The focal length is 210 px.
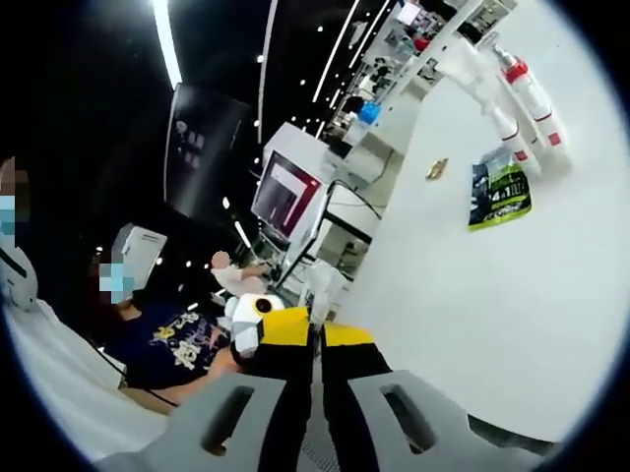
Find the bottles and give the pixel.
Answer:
(523, 98)

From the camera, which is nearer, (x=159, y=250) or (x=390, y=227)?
(x=390, y=227)

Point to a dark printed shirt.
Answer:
[162,344]

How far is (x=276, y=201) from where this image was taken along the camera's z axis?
32.80 inches

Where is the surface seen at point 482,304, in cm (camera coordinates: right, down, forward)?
(19.0, 8.3, 17.2)

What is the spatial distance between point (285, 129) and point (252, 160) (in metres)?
1.095

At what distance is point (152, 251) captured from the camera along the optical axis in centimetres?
216.9

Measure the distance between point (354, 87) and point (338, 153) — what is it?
2.431m

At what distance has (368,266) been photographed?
1.730ft

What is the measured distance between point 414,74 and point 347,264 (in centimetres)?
258.5

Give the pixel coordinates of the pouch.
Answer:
(501, 189)

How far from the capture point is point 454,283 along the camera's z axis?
23.6 centimetres

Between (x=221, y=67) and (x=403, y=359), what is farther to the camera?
(x=221, y=67)

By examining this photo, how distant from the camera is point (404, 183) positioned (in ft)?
1.972

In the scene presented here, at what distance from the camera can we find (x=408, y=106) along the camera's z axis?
2148mm

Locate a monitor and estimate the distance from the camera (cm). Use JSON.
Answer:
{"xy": [283, 193], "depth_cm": 78.7}

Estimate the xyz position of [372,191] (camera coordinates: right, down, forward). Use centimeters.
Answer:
(101.8, -75.9, 367.6)

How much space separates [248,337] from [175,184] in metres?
0.901

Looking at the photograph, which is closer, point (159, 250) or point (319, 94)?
point (159, 250)

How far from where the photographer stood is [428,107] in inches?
28.25

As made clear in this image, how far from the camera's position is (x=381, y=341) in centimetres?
30.9
